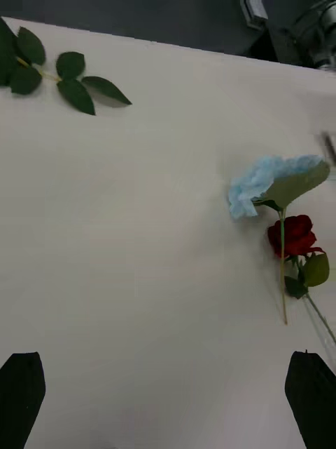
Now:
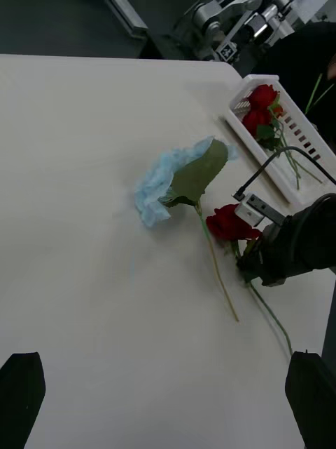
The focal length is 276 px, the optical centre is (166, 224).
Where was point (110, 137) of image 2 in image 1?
[220, 132]
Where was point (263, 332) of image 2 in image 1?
[306, 343]
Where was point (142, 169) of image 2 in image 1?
[239, 166]
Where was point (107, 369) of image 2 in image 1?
[176, 318]
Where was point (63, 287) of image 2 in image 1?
[160, 245]
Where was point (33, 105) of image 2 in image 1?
[167, 92]
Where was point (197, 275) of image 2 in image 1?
[262, 272]
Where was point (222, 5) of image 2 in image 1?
out of view
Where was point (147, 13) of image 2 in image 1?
[271, 2]
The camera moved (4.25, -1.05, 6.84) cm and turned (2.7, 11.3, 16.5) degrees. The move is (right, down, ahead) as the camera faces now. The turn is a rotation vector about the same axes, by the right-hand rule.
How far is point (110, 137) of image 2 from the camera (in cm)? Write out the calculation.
Same point in image 1: (220, 132)
Lens distortion: small
Corrected for the turn = (220, 132) rotated by (-2.7, -11.3, -16.5) degrees = (140, 143)
Disparity in x = 140 - 110 = 30 px
Pixels from centre = 140 - 166 = -26 px
Depth = (focal length * move right - pixels from centre * move ahead) / disparity = (276 * 4.25 - (-26) * 6.84) / 30 = (1173 - (-177.84)) / 30 = 1350.84 / 30 = 45.0 cm
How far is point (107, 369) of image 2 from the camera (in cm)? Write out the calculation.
Same point in image 1: (176, 318)
Lens distortion: small
Corrected for the turn = (176, 318) rotated by (-2.7, -11.3, -16.5) degrees = (151, 334)
Disparity in x = 151 - 107 = 44 px
Pixels from centre = 151 - 166 = -15 px
Depth = (focal length * move right - pixels from centre * move ahead) / disparity = (276 * 4.25 - (-15) * 6.84) / 44 = (1173 - (-102.6)) / 44 = 1275.6 / 44 = 29.0 cm
